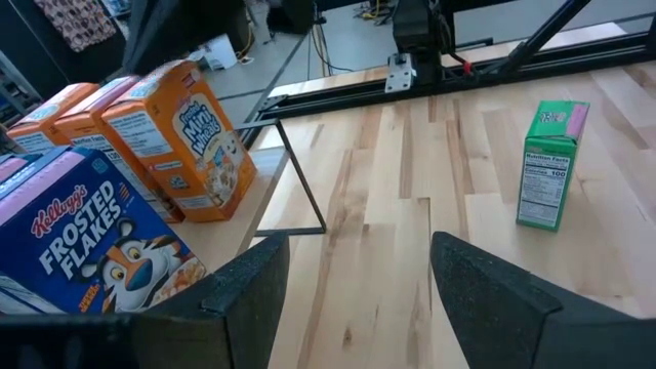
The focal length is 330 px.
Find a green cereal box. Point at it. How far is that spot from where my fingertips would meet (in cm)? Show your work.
Where the fingertips would meet: pixel (361, 245), depth ~ 11.0 cm
Green cereal box: pixel (551, 142), depth ~ 29.6 cm
Ahead = object depth - fingertip depth = 29.6 - 11.0 = 18.6 cm
Right of the fingertips ~ 18.9 cm
Down from the fingertips ~ -5.9 cm
Total distance = sqrt(ahead**2 + right**2 + down**2) = sqrt(18.6**2 + 18.9**2 + (-5.9)**2) = 27.2 cm
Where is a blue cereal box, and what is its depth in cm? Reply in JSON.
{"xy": [96, 257], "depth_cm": 18.4}
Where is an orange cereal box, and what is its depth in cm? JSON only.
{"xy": [80, 124], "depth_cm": 25.2}
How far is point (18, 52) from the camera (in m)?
3.968
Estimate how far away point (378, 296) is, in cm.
36.6
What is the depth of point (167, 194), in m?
0.300
